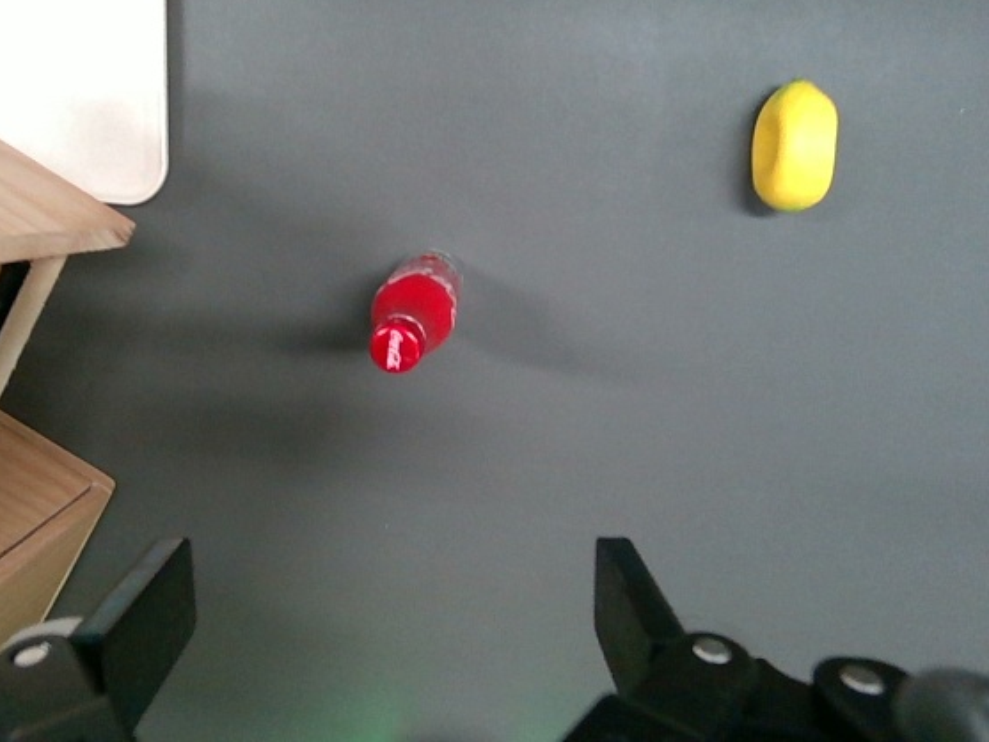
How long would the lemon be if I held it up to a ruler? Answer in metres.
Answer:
0.088 metres
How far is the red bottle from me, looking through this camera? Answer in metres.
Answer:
0.398 metres
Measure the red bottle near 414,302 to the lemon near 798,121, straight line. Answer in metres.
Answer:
0.285 metres
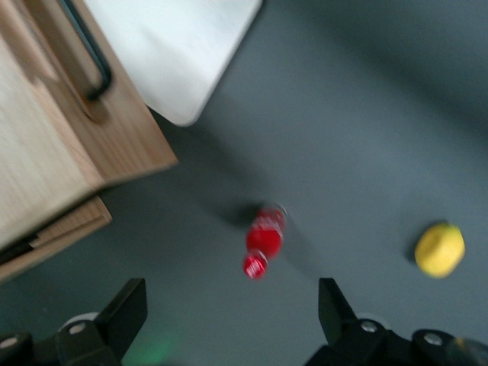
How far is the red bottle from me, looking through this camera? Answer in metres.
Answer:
0.413 metres
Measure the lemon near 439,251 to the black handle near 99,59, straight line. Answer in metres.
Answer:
0.521 metres
